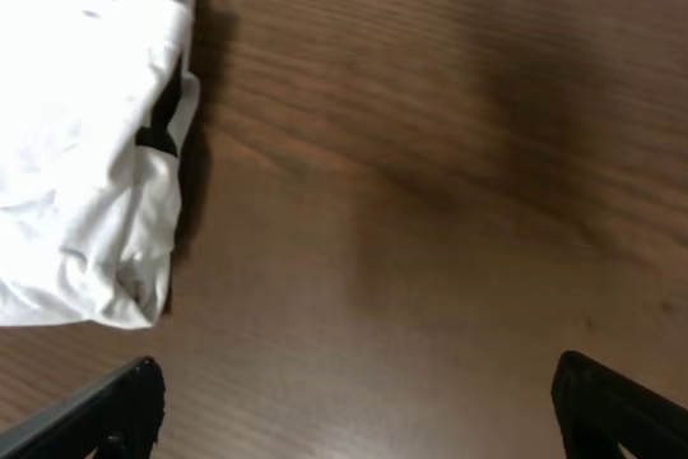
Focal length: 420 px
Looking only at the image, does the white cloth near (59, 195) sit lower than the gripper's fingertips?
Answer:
No.
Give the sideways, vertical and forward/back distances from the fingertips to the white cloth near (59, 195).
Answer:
Left: 127 millimeters, up: 7 millimeters, forward: 97 millimeters.
